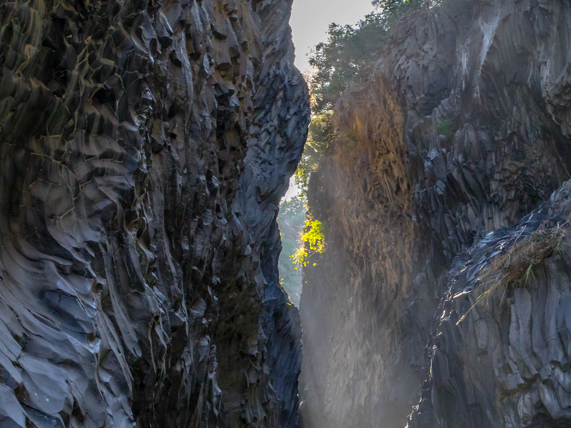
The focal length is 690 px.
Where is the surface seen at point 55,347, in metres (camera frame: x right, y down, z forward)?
(-2.14, 1.25, 6.69)

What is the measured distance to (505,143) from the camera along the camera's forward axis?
22.9m

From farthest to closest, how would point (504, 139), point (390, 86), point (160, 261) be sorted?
1. point (390, 86)
2. point (504, 139)
3. point (160, 261)

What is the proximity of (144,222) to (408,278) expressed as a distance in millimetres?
21250

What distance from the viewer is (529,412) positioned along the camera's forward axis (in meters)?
15.1

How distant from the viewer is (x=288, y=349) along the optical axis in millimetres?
31031

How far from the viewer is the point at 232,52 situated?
52.9 ft

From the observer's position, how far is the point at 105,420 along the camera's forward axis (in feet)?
22.7

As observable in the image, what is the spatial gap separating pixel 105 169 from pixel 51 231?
1357 millimetres

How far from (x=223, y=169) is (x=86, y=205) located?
8089 mm

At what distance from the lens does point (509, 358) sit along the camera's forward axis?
626 inches

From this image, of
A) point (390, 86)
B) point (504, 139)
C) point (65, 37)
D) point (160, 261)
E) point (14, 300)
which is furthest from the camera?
point (390, 86)

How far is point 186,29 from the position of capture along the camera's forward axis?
1332 centimetres

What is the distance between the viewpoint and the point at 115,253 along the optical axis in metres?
9.23

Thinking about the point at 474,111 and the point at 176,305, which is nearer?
the point at 176,305

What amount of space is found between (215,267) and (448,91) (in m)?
15.1

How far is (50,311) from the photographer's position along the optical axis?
7.14 meters

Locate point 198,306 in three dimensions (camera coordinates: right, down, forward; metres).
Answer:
(-1.80, 1.94, 14.61)

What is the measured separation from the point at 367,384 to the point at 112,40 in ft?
87.6

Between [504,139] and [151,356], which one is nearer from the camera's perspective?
[151,356]

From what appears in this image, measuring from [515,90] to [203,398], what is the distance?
48.6ft

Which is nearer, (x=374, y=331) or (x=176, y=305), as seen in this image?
(x=176, y=305)

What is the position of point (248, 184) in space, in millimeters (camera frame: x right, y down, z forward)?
(-1180, -944, 22855)
